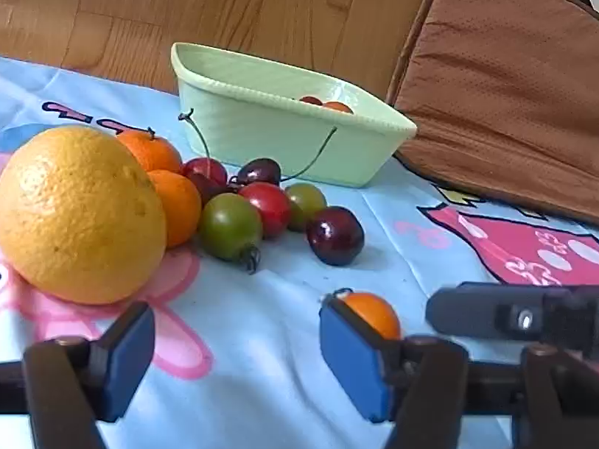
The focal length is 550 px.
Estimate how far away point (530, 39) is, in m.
0.546
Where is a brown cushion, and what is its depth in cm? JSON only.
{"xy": [524, 93], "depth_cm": 57.2}
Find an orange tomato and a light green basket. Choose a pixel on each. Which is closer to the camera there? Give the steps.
Orange tomato: at (156, 154), depth ~ 27.3 cm
Light green basket: at (250, 114), depth ~ 34.1 cm
Comparison: 27.3 < 34.1
Closer: orange tomato
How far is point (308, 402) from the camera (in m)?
0.181
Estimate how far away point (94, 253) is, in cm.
17.4
